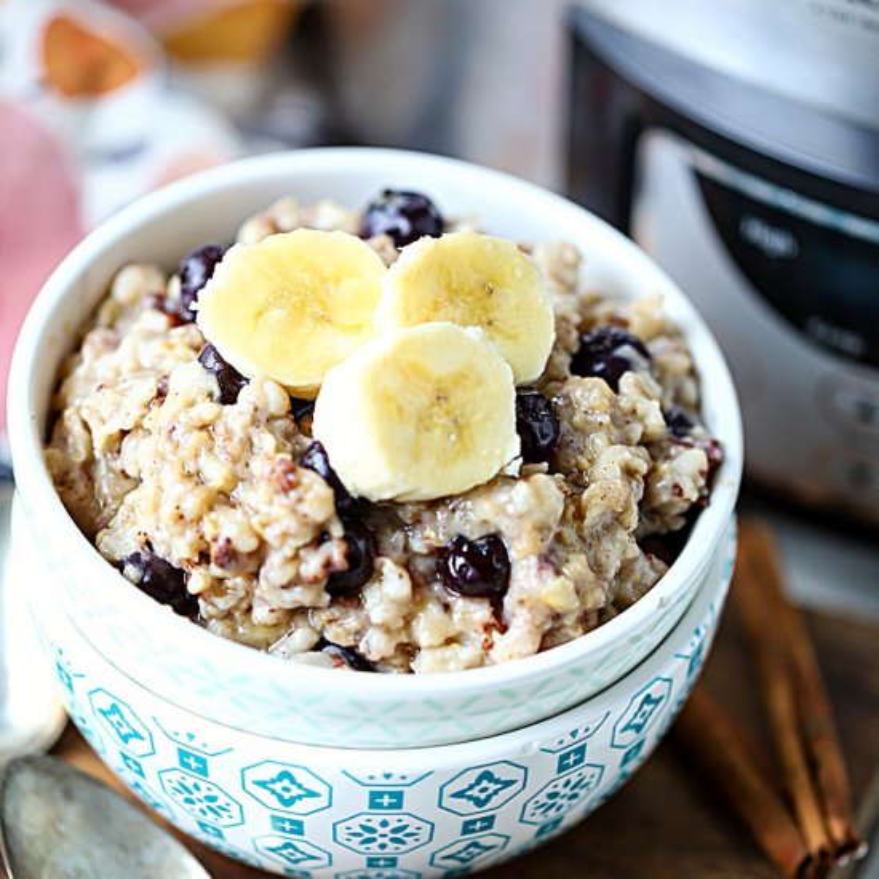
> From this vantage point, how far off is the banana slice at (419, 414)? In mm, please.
The camera is 367mm from the banana slice at (419, 414).
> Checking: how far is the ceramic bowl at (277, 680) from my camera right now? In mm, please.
Roughly 359mm from the viewpoint.
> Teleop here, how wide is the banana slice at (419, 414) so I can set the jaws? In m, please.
Looks like 0.032m.
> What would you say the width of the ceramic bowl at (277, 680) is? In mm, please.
The ceramic bowl at (277, 680): about 116mm.
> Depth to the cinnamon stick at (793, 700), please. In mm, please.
The cinnamon stick at (793, 700) sits about 471mm away.
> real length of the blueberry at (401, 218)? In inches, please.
Around 0.6in, longest side.
